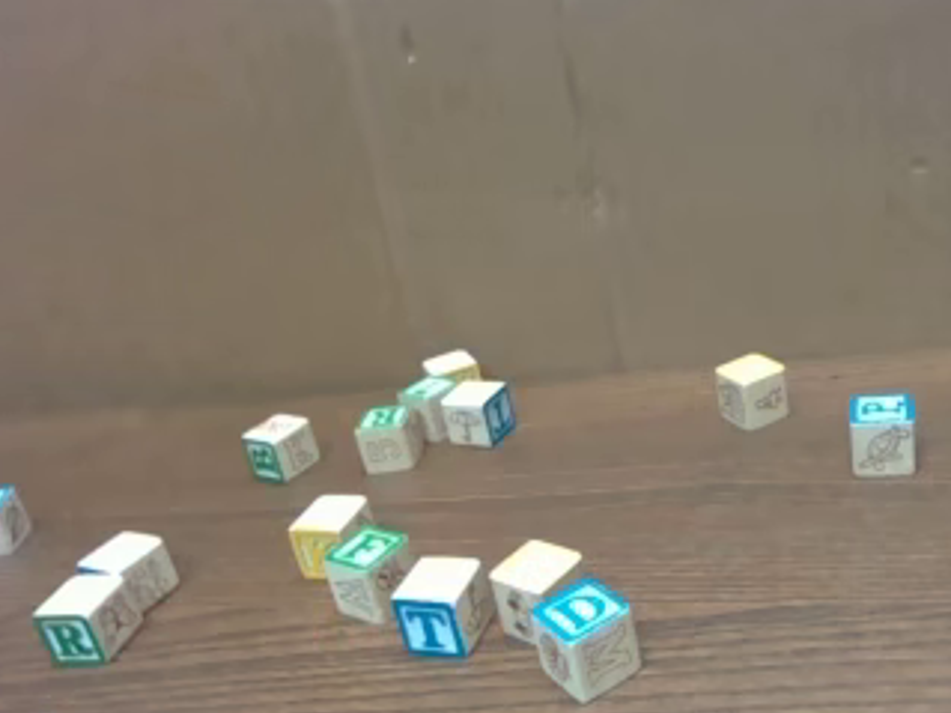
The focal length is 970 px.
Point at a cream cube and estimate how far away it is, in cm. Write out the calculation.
Location: (535, 571)
Opposite edges: (501, 626), (551, 545)
Size in pixels = √((551 − 501)² + (626 − 545)²) = 95 px
Real size ≈ 4.0 cm
Distance = focal length × real size / size in pixels = 970 × 4.0 / 95 = 40.8 cm
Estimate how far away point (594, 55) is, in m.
0.570
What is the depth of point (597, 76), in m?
0.575
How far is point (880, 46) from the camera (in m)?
0.532
